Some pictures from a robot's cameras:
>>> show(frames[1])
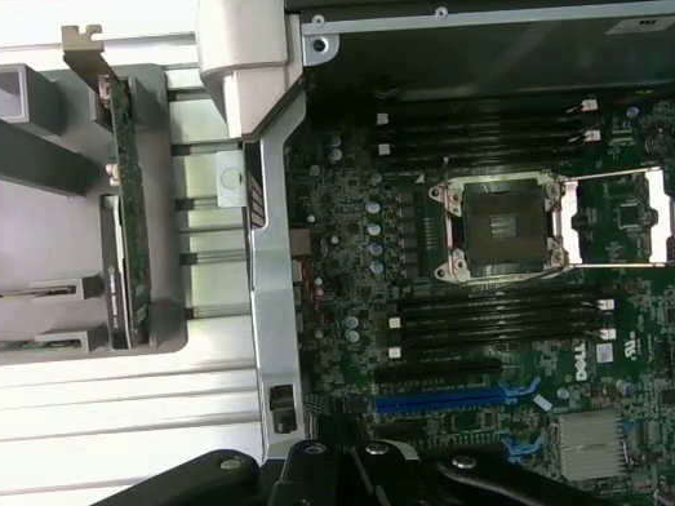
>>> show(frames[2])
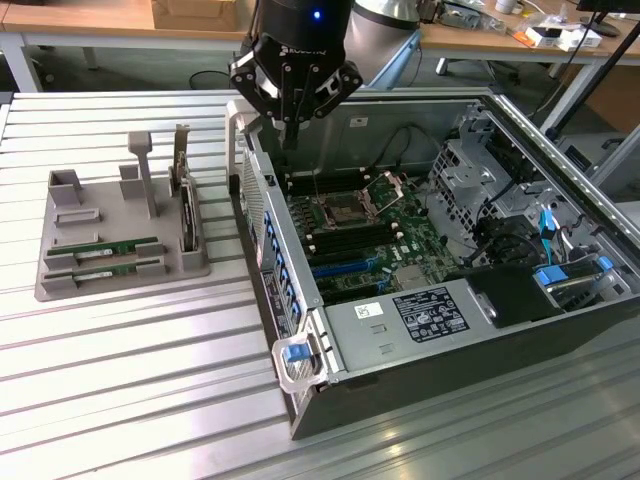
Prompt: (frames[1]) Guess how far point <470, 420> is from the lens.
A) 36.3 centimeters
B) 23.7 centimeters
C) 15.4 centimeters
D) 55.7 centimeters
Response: A

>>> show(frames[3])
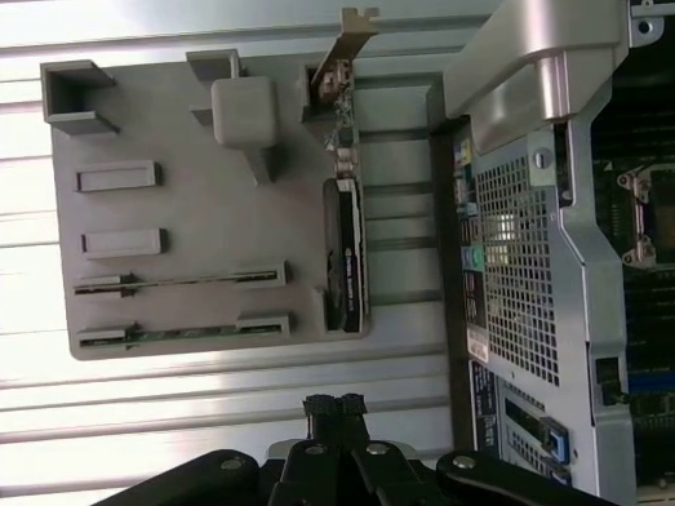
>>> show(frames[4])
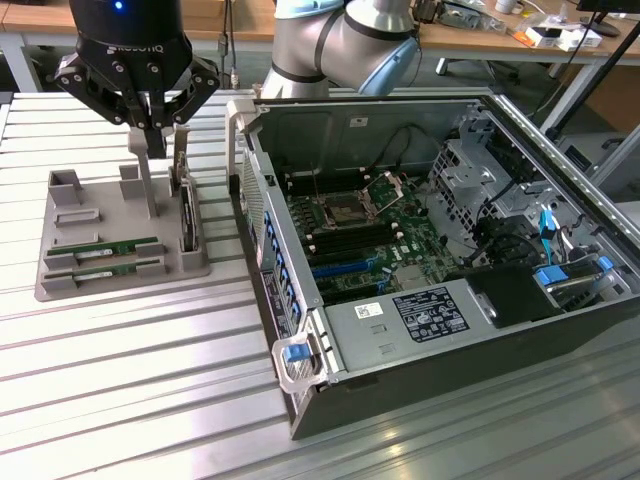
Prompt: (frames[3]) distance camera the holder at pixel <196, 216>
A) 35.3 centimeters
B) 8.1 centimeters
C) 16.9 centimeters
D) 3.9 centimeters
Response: A

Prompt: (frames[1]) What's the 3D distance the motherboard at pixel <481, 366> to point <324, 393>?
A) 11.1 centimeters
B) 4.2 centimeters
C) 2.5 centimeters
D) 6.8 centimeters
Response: A

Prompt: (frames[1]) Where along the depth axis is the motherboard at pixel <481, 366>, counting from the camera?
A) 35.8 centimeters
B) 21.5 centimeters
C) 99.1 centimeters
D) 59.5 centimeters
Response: A

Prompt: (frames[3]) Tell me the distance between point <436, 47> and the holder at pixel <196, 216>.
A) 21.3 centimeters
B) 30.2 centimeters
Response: A

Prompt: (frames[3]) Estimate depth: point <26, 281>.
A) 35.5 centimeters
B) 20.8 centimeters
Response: A

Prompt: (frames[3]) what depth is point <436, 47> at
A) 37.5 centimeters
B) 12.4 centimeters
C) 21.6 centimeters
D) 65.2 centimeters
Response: A

